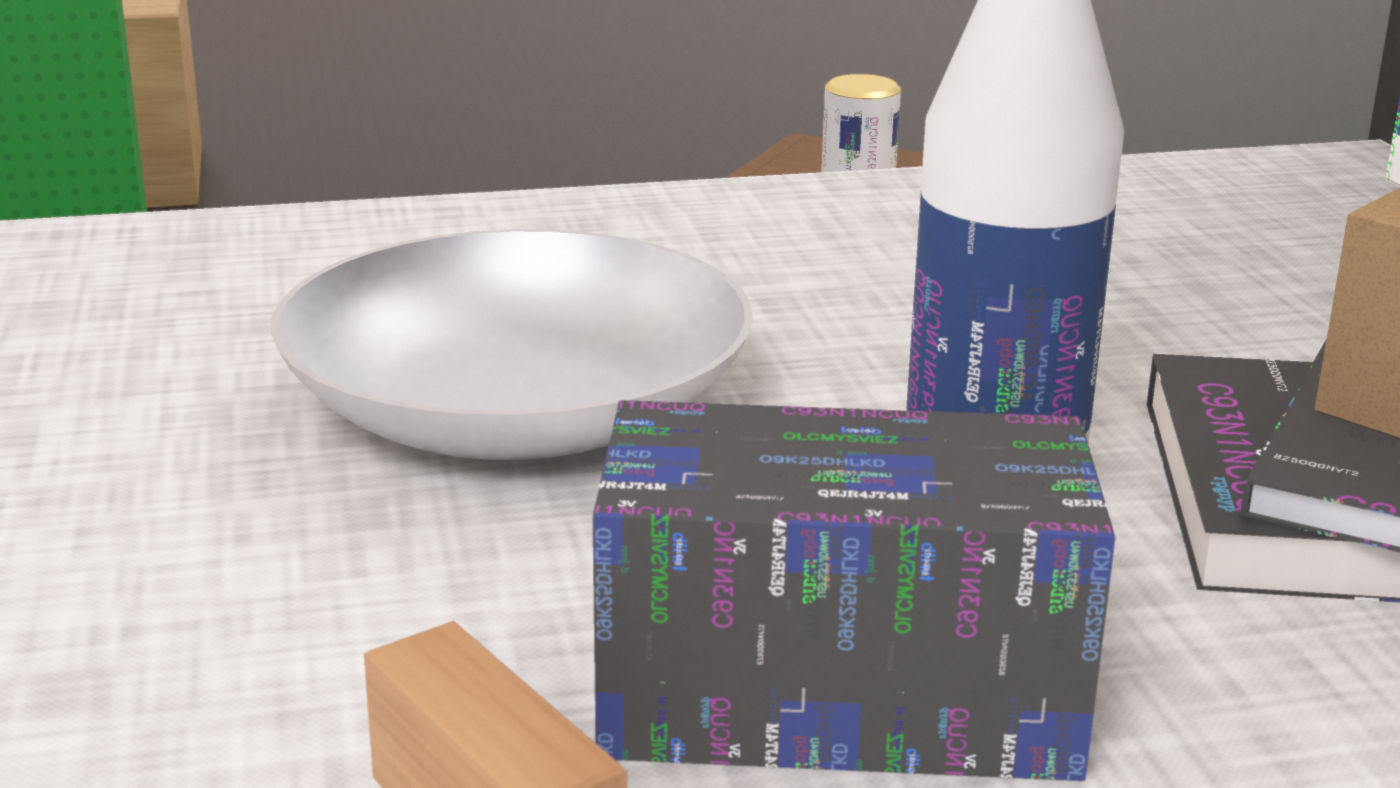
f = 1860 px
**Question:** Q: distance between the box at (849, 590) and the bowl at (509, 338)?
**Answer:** Around 30.2 centimeters, point to point.

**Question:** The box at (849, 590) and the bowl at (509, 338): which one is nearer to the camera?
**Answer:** The box is in front.

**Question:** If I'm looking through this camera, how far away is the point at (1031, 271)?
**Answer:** It's roughly 55.7 centimeters from the lens.

